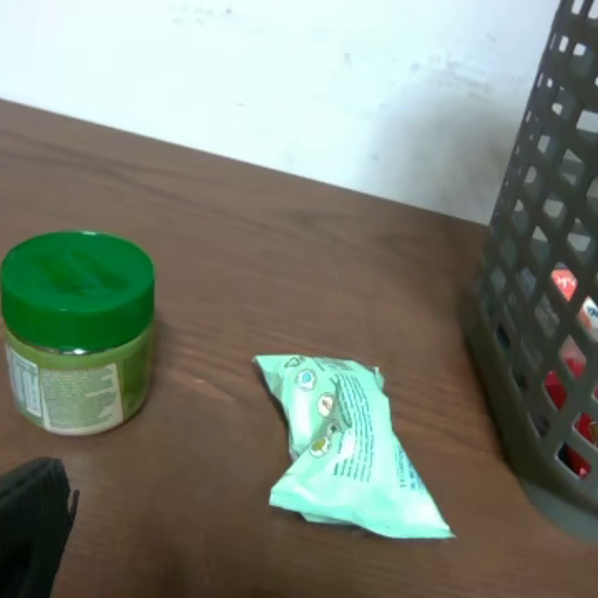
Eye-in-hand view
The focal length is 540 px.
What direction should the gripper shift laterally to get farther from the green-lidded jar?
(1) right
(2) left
1
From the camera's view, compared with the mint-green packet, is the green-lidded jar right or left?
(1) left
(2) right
1
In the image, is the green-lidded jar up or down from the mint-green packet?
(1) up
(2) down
1
